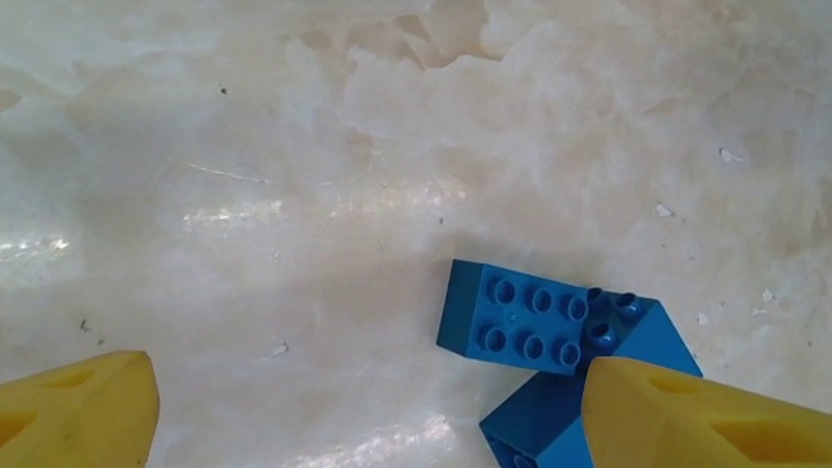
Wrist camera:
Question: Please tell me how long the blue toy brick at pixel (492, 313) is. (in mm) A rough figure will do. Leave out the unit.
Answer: 51

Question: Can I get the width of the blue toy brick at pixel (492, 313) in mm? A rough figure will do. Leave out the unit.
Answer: 31

